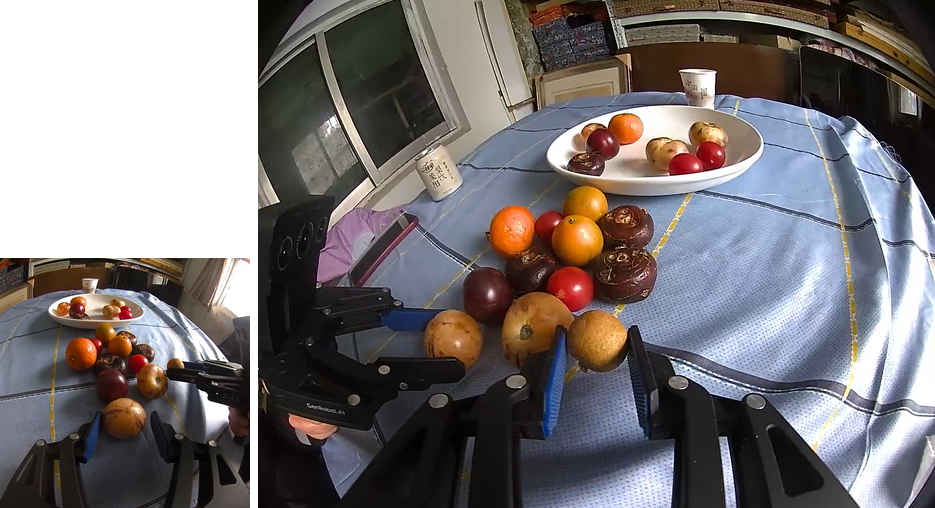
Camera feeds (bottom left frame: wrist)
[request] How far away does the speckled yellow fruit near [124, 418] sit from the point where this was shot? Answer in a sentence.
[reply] The depth is 10.3 centimeters.
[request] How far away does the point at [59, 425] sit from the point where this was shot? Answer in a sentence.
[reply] The depth is 11.5 centimeters.
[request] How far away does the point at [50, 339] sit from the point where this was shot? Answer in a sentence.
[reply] The depth is 19.3 centimeters.
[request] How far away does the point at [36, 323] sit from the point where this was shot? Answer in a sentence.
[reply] The depth is 21.9 centimeters.
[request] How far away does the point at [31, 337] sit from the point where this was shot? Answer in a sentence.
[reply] The depth is 18.8 centimeters.
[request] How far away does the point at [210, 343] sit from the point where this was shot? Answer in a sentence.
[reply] The depth is 34.7 centimeters.
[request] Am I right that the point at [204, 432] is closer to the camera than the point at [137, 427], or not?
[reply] Nope.
